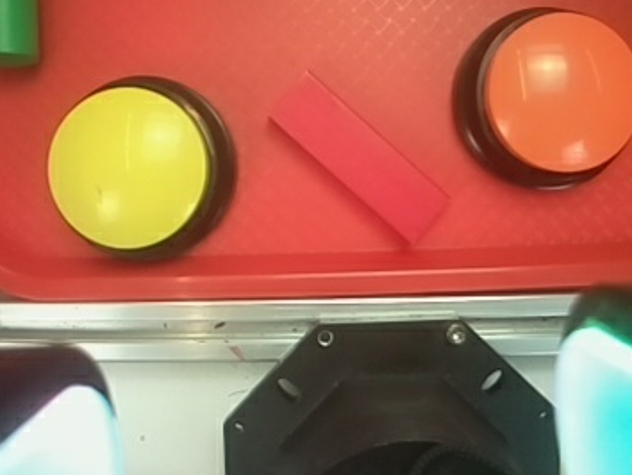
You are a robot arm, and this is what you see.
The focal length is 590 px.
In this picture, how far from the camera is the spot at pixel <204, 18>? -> Maybe 11.0 inches.
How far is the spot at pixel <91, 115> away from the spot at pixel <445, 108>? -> My estimate is 6.4 inches.
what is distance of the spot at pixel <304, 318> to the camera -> About 11.5 inches.
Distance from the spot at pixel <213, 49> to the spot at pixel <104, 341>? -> 6.0 inches or so.
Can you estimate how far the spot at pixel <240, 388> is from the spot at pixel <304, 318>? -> approx 1.8 inches
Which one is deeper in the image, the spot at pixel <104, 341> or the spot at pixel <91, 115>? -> Farther: the spot at pixel <104, 341>
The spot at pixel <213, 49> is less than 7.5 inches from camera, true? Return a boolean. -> False
